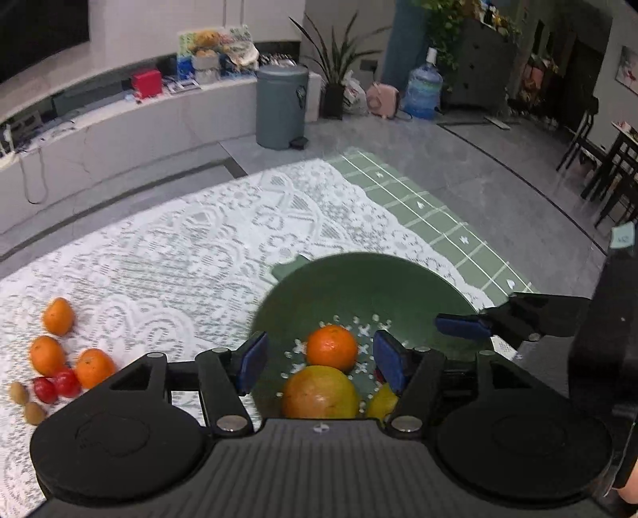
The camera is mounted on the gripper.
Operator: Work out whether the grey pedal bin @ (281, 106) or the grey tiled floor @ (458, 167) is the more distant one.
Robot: grey tiled floor
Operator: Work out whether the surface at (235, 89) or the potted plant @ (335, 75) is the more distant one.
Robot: potted plant @ (335, 75)
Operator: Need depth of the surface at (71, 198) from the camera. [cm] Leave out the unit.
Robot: 104.1
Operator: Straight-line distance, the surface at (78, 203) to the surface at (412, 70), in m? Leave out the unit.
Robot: 2.360
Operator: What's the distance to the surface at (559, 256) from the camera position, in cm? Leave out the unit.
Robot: 112.4
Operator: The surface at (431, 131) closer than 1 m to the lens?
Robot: No
